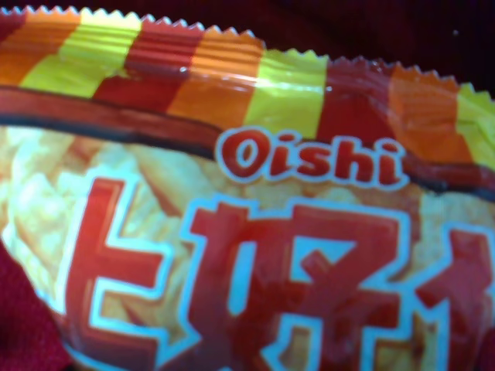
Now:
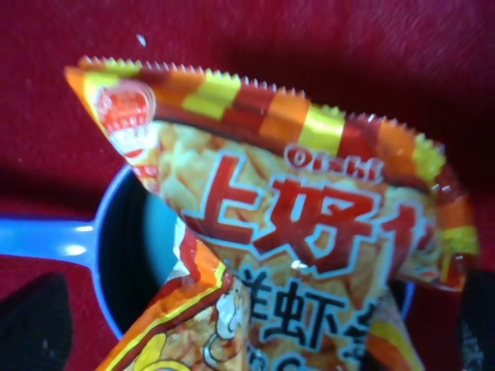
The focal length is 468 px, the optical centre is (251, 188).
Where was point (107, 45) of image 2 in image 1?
out of view
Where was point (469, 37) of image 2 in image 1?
out of view
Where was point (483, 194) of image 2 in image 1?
out of view
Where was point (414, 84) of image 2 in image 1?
out of view
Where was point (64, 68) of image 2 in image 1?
out of view
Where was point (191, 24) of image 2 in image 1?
out of view
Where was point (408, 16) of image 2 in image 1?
out of view
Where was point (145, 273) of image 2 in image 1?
out of view
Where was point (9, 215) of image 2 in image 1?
out of view
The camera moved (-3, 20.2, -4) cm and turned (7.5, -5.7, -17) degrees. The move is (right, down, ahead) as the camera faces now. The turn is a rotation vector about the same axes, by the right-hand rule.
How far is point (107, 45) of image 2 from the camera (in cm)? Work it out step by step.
In image 1: out of view, so can't triangulate
Depth by eye ≈ 22.2 cm
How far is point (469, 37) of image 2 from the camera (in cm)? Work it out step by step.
In image 1: out of view, so can't triangulate
Depth by eye ≈ 21.1 cm
